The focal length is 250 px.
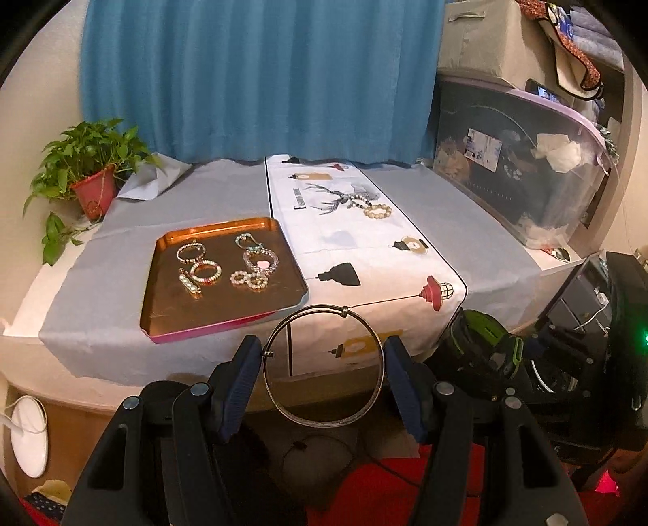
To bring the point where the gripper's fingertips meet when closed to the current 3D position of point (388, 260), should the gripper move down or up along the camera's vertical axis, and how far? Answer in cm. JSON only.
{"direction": "up", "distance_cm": 6.1}

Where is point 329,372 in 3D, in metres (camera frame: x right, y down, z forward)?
(0.014, 0.185, 0.448)

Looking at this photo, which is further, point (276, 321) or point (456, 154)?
point (456, 154)

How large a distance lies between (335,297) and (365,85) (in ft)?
2.266

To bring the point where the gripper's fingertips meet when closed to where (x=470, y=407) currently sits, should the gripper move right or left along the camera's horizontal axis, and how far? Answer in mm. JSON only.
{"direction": "right", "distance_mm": 47}

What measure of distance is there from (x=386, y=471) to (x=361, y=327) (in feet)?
0.741

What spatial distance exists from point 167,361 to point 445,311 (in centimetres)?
46.8

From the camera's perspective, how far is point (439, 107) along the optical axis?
745mm

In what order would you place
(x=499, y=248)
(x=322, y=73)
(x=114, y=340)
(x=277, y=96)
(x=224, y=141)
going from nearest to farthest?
(x=114, y=340) → (x=499, y=248) → (x=322, y=73) → (x=277, y=96) → (x=224, y=141)

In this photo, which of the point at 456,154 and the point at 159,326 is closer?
the point at 159,326

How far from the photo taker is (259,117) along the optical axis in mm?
661

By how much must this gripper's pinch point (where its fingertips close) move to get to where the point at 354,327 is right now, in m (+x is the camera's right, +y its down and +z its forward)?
(0.047, 0.043, 0.228)

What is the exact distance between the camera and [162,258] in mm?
394

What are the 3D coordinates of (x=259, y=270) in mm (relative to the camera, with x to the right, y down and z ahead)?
(-99, -6, 384)

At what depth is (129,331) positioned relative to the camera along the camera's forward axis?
274 mm

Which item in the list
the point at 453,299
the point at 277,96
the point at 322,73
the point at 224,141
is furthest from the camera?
the point at 224,141

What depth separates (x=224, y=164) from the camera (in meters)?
0.773

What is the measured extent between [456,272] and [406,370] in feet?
1.342

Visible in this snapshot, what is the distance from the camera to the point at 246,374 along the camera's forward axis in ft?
0.298

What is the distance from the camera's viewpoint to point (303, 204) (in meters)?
0.568

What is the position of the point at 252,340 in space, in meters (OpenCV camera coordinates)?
(-0.032, 0.030, 0.108)

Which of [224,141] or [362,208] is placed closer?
[362,208]

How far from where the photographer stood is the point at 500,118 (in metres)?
0.492

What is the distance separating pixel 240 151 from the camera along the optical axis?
726mm

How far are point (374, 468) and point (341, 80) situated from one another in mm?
947

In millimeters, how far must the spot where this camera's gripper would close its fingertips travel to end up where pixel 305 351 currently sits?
252

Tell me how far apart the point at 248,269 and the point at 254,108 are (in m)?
0.566
